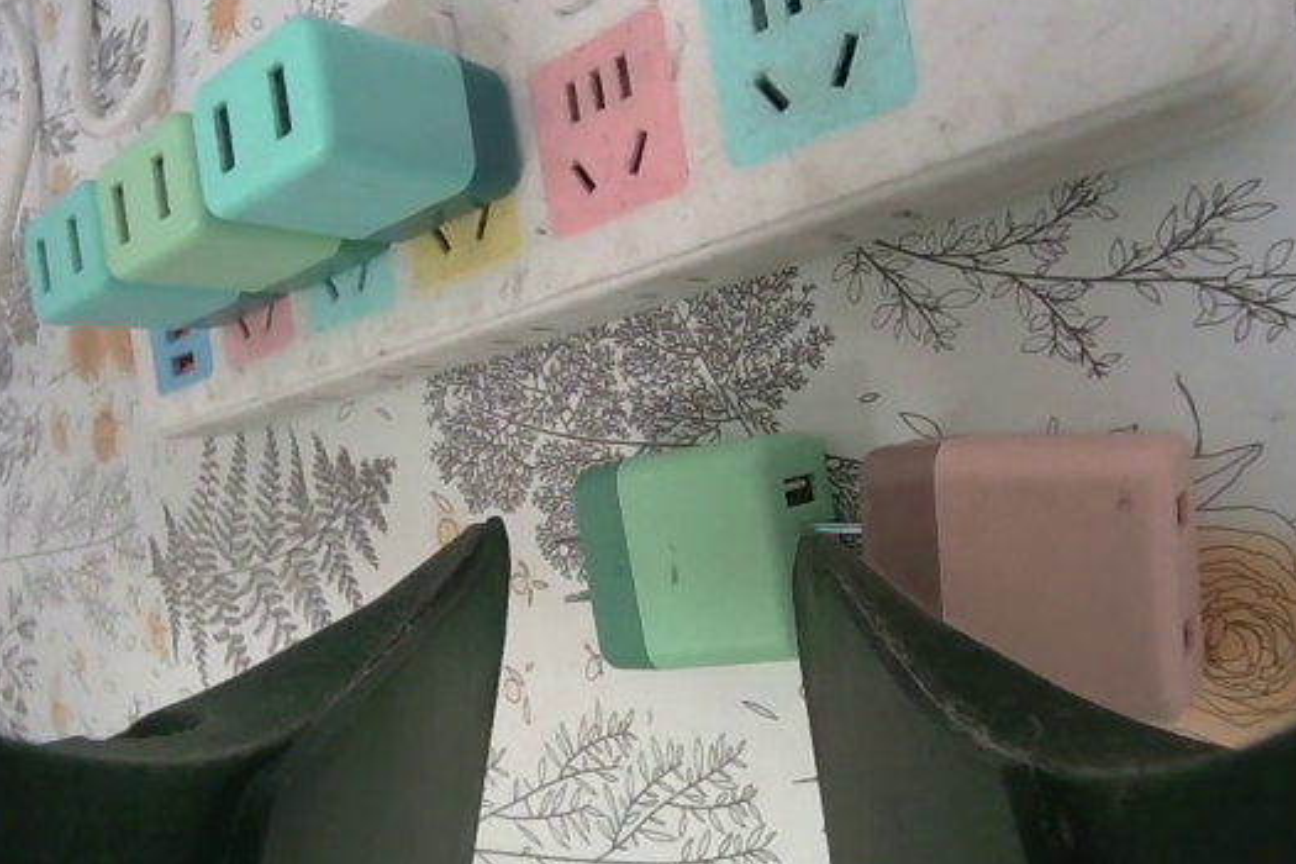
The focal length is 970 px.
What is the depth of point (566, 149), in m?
0.18
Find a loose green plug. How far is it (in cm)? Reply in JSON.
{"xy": [697, 561], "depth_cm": 17.6}
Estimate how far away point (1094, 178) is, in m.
0.15
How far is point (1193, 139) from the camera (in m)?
0.14
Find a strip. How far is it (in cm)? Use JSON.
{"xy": [988, 99], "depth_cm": 13.4}
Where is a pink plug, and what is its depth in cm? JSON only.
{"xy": [1052, 561], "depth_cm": 13.8}
